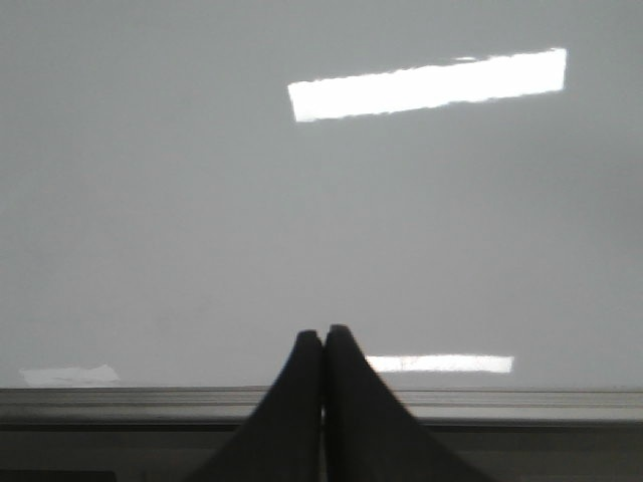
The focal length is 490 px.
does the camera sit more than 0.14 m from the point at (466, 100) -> Yes.
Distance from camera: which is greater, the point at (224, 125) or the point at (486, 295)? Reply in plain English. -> That's the point at (224, 125).
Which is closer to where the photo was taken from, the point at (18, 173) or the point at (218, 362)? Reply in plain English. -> The point at (218, 362) sits closer.
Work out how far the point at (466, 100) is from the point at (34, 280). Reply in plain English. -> Looks like 0.318 m.
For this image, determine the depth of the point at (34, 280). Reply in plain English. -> Roughly 0.338 m from the viewpoint.
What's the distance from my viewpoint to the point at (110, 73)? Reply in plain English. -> Roughly 0.375 m from the viewpoint.
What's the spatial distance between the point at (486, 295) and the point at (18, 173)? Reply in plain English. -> It comes to 0.339 m.
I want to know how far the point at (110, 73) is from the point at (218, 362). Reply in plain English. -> About 0.232 m, straight-line.
